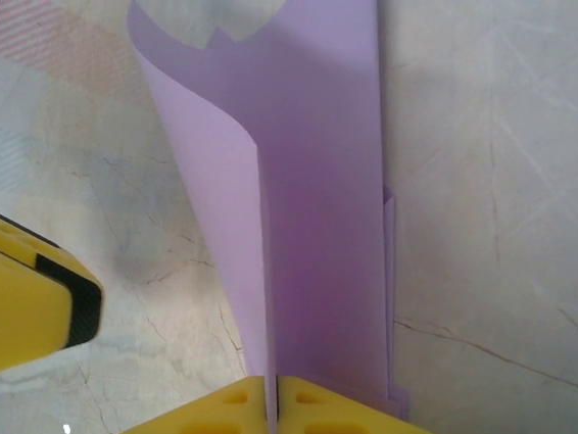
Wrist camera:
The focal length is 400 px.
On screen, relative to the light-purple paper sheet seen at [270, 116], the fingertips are lower.
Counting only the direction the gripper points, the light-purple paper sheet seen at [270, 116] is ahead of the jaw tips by 5 cm.
